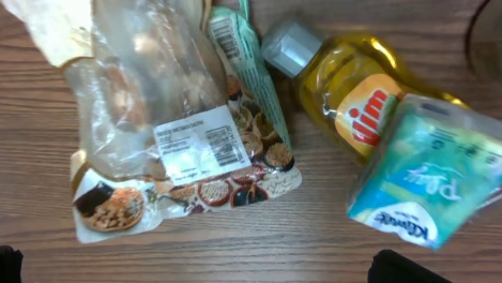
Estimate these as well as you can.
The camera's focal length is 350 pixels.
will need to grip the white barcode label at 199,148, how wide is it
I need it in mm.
50 mm.

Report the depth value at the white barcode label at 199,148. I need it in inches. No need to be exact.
8 in.

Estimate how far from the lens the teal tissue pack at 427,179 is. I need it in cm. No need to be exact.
17 cm.

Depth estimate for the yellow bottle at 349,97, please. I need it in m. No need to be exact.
0.19 m.

